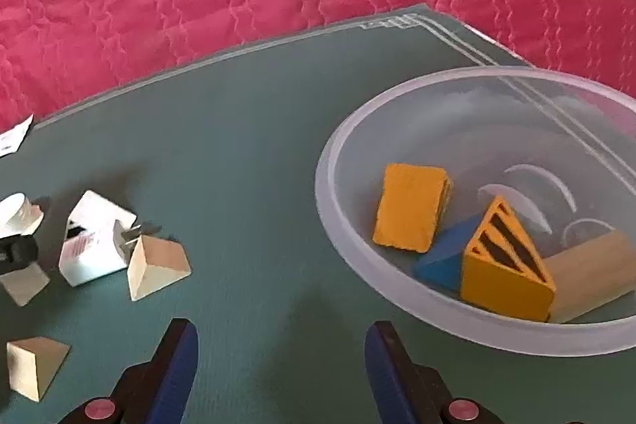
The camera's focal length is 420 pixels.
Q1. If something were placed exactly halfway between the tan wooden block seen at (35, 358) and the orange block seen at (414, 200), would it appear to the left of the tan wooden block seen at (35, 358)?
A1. no

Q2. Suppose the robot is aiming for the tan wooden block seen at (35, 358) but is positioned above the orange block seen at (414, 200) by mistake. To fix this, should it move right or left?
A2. left

